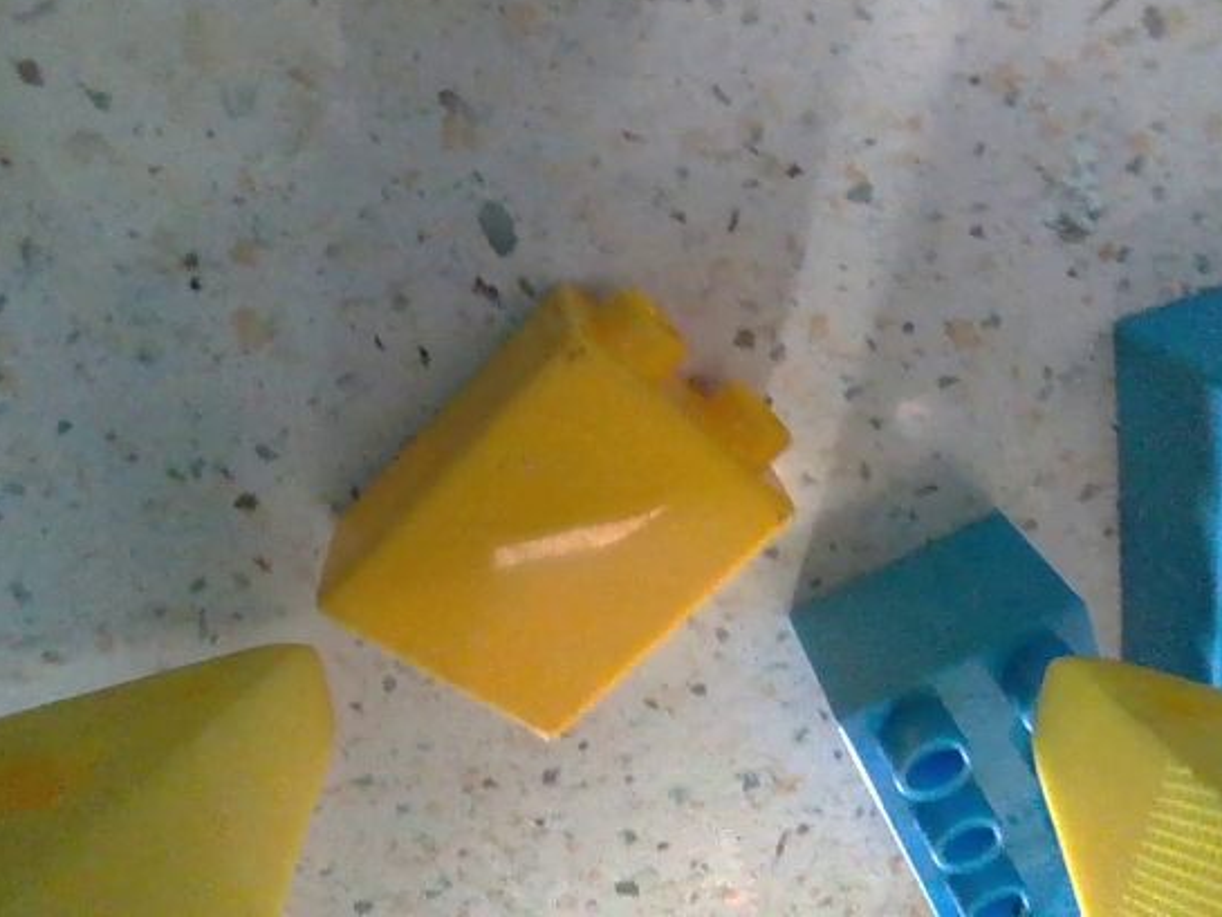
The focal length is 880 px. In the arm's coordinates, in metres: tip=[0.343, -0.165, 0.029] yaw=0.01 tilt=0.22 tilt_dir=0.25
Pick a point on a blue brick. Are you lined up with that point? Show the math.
Blue brick: pixel (929, 653)
Where the gripper would land: (672, 672)
Offset right in the picture ≈ 0.030 m
Offset up in the picture ≈ -0.002 m
Picture right, in the arm's axes = (cos(yaw), sin(yaw)) = (cos(0.01), sin(0.01)) = (1.000, 0.010)
Picture up, in the arm's axes = (-sin(yaw), cos(yaw)) = (-0.010, 1.000)
Move = offset right * picture right + offset up * picture up = 0.030 * (1.000, 0.010) + (-0.002) * (-0.010, 1.000) = (0.030, -0.002) m
Target = tip + move = (0.343, -0.165) + (0.030, -0.002) = (0.373, -0.167) m
Length of the move = sqrt(0.030^2 + (-0.002)^2) = 0.030 m
Lined up (within 0.02 m)? 0.030 >= 0.02, so no
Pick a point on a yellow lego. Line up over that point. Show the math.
Yellow lego: pixel (586, 492)
Where the gripper would land: (672, 672)
Offset right in the picture ≈ -0.009 m
Offset up in the picture ≈ 0.025 m
Picture right, in the arm's axes = (cos(yaw), sin(yaw)) = (cos(0.01), sin(0.01)) = (1.000, 0.010)
Picture up, in the arm's axes = (-sin(yaw), cos(yaw)) = (-0.010, 1.000)
Move = offset right * picture right + offset up * picture up = -0.009 * (1.000, 0.010) + 0.025 * (-0.010, 1.000) = (-0.009, 0.025) m
Target = tip + move = (0.343, -0.165) + (-0.009, 0.025) = (0.334, -0.140) m
Length of the move = sqrt((-0.009)^2 + 0.025^2) = 0.027 m
Lined up to begin with (within 0.02 m)? 0.027 >= 0.02, so no
